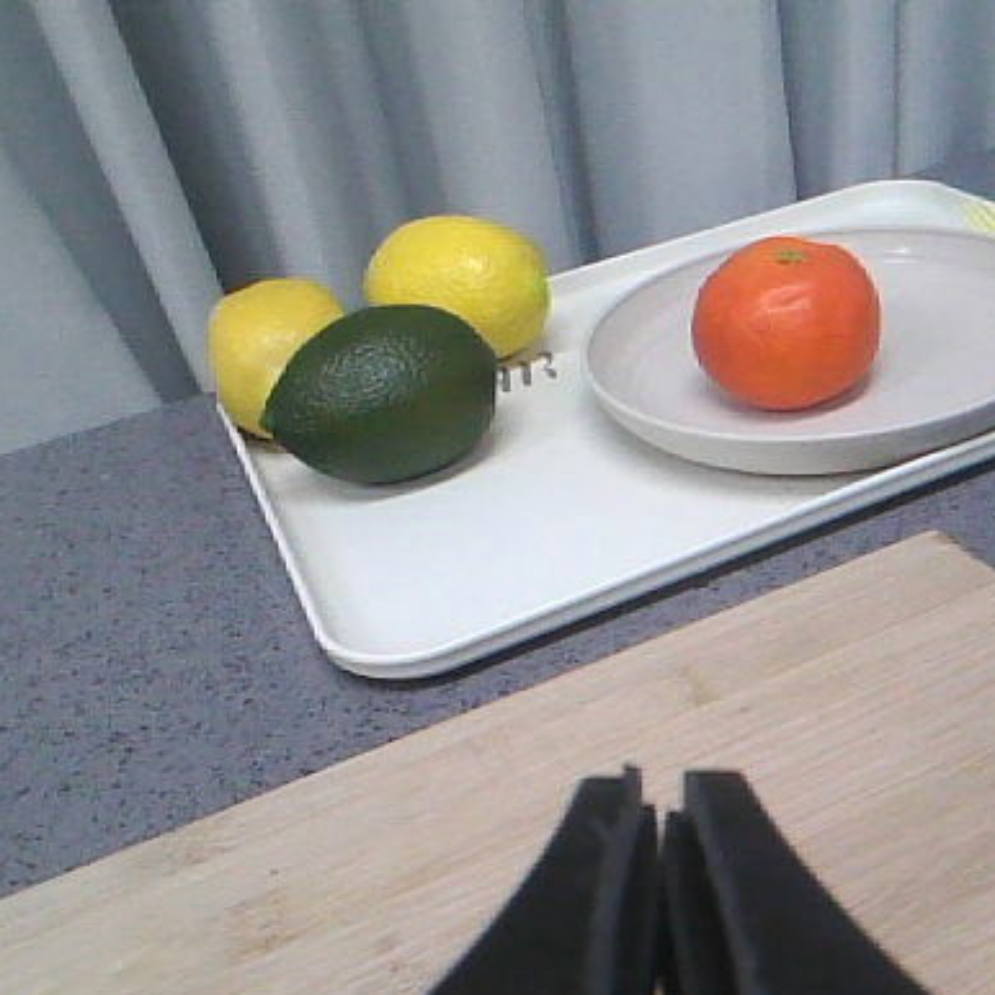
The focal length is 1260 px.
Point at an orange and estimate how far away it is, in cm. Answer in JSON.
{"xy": [787, 315], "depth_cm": 45.4}
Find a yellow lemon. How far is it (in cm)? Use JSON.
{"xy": [478, 269], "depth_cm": 52.8}
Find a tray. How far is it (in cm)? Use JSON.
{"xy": [568, 516], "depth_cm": 45.1}
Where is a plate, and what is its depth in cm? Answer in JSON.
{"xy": [985, 320], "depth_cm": 53.2}
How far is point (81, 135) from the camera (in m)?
0.547
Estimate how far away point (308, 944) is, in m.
0.286
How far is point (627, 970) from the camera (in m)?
0.093
